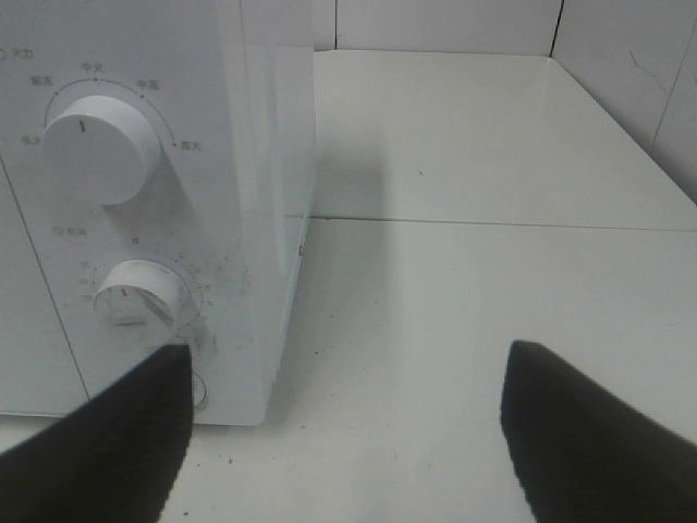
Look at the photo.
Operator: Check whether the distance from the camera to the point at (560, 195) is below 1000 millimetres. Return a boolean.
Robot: True
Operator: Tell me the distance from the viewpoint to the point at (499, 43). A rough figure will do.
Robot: Approximately 987 millimetres.
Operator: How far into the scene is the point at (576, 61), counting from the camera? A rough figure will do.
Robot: Approximately 885 millimetres.
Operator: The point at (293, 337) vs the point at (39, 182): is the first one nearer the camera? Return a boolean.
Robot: False
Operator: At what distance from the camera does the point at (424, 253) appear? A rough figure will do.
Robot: Approximately 477 millimetres.
